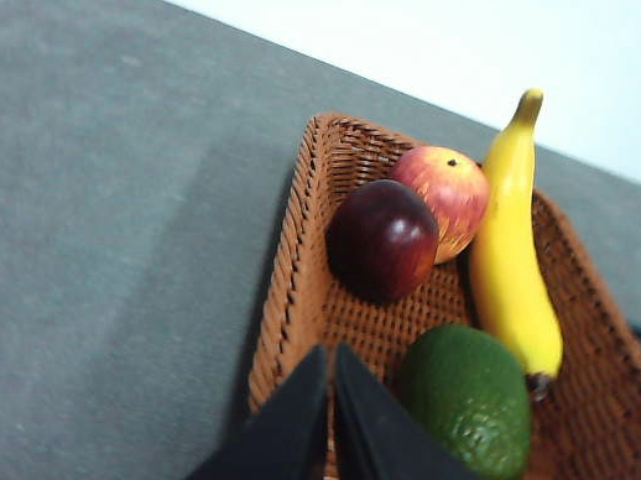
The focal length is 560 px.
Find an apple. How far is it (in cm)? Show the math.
Location: (446, 193)
Opposite edges: (422, 146), (471, 239)
Span in the image = sqrt((471 - 422)**2 + (239 - 146)**2) = 105 px
True span ~ 6.8 cm
Distance from the camera = focal length * true span / span in the image = 560 * 6.8 / 105 = 36.3 cm
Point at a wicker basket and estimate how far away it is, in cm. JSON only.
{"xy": [298, 301], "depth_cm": 22.1}
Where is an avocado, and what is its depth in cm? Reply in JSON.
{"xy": [467, 401], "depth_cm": 21.9}
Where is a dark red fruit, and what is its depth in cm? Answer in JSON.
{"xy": [382, 241], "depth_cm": 29.7}
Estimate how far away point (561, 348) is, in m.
0.299
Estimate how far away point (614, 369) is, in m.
0.288
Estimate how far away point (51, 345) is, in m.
0.237
